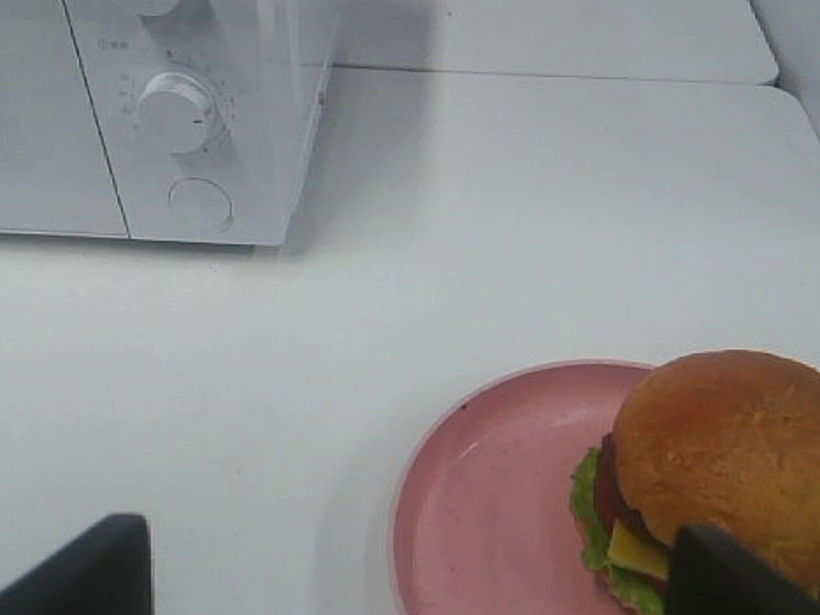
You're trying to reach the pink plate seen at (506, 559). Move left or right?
right
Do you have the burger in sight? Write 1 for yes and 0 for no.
1
